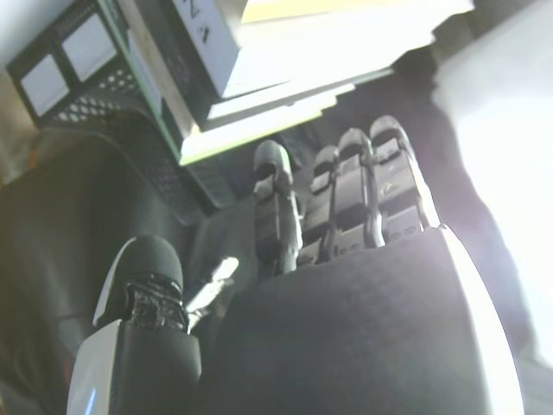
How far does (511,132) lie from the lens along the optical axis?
0.622 metres

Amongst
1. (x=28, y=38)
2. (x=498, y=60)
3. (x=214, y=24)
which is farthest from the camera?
(x=498, y=60)

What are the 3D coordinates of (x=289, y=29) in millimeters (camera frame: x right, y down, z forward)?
(-3, -87, 129)

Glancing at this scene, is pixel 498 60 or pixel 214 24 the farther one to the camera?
pixel 498 60

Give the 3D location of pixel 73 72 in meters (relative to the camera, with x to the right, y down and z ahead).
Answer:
(-0.291, -0.194, 0.365)

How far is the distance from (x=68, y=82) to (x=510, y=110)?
0.799 metres

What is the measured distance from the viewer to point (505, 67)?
575mm

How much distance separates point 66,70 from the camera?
36.4 cm

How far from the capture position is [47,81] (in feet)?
1.204

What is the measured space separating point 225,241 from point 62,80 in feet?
1.583

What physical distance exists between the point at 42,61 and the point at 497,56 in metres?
0.788

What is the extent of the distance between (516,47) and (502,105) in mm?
112

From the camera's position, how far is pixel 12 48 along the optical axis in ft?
1.119

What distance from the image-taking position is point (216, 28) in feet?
0.389

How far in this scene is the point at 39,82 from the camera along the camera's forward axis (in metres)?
0.367

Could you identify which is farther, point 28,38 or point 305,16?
point 28,38

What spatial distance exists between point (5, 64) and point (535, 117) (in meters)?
0.892

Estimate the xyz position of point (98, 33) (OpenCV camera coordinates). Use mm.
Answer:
(-250, -237, 352)

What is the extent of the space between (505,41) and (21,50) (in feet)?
2.640

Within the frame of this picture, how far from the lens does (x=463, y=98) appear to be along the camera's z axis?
2.220 feet

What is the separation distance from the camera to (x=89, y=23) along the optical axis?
1.144 ft

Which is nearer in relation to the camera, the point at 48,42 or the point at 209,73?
the point at 209,73

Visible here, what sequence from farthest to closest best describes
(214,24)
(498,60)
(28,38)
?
1. (498,60)
2. (28,38)
3. (214,24)
